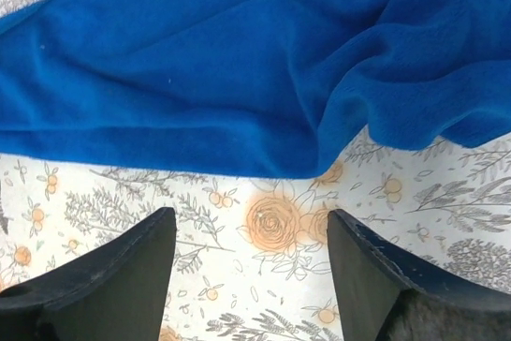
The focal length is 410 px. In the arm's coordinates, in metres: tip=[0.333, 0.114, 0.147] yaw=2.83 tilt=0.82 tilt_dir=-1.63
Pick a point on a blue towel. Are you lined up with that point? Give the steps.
Blue towel: at (211, 72)
Spot straight below the gripper: (305, 173)
Offset right in the picture ≈ -0.068 m
Offset up in the picture ≈ 0.072 m
Picture right, in the arm's axes = (cos(yaw), sin(yaw)) = (cos(2.83), sin(2.83)) = (-0.952, 0.307)
Picture up, in the arm's axes = (-sin(yaw), cos(yaw)) = (-0.307, -0.952)
Move = offset right × picture right + offset up × picture up = -0.068 × (-0.952, 0.307) + 0.072 × (-0.307, -0.952) = (0.043, -0.089) m
Goal = tip + move = (0.333, 0.114) + (0.043, -0.089) = (0.376, 0.025) m
Length of the move = √(0.043² + (-0.089)²) = 0.099 m
Lined up (within 0.02 m)? 0.099 ≥ 0.02, so no
